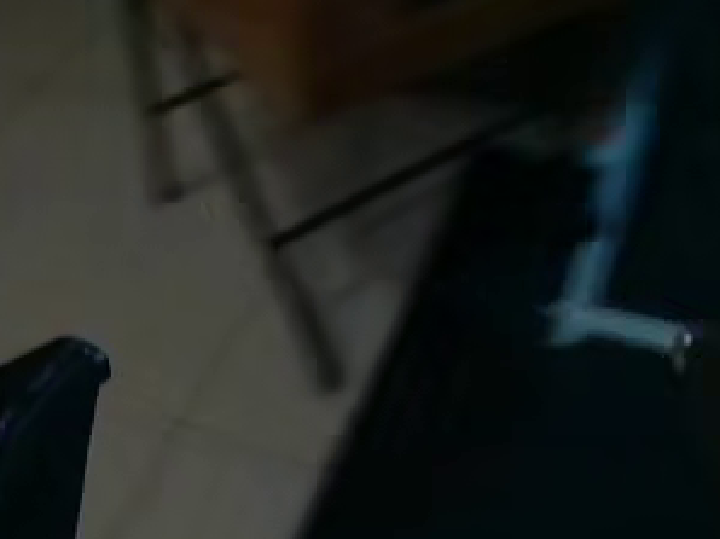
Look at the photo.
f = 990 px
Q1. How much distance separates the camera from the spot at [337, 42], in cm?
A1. About 77 cm.

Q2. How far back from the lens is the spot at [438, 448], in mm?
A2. About 1009 mm.

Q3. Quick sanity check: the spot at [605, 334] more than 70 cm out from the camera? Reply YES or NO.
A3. YES.

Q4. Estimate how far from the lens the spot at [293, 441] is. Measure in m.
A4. About 1.04 m.

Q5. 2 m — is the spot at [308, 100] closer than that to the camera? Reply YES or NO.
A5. YES.

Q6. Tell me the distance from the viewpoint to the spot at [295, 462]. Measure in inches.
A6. About 40 in.

